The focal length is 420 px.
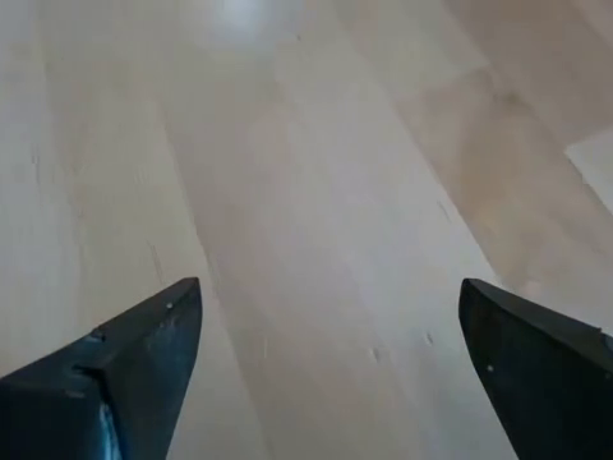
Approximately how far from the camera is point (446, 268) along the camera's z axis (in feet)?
0.475

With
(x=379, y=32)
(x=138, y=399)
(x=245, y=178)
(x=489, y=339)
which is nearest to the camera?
(x=138, y=399)

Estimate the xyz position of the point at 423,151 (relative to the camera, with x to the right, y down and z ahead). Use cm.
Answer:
(4.6, -3.1, 16.3)

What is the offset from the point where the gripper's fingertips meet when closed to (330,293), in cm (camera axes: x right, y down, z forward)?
(0.1, 0.4, 3.6)

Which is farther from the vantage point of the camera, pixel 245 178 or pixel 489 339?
pixel 245 178

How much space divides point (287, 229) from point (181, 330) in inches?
2.93

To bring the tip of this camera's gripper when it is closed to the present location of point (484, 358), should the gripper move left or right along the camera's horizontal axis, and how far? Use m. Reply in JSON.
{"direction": "right", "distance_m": 0.034}

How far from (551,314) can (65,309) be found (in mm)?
155

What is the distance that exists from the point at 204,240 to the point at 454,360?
97 millimetres

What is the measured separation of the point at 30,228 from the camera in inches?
6.55

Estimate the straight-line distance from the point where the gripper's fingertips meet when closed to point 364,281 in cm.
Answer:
3.8

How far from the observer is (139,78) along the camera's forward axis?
19.2 centimetres

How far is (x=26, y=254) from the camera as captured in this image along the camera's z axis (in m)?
0.162

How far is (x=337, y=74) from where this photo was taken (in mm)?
182

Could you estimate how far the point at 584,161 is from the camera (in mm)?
155

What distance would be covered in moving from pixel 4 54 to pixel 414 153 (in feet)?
0.698

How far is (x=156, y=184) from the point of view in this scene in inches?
6.65

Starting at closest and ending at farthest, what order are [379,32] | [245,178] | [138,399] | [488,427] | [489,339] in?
[138,399], [489,339], [488,427], [245,178], [379,32]

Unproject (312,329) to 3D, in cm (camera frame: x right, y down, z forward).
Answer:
(0.2, 3.4, 14.1)

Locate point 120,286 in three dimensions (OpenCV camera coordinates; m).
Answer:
(-0.070, 0.021, 0.153)

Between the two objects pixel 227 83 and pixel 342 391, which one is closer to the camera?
pixel 342 391

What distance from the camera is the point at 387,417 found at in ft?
0.423

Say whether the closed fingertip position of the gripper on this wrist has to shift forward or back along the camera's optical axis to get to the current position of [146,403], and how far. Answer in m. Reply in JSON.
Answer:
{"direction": "back", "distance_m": 0.037}

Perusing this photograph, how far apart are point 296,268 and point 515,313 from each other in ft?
0.259

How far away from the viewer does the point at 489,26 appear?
0.604ft

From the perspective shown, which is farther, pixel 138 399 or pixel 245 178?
pixel 245 178

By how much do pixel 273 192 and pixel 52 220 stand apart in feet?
0.303
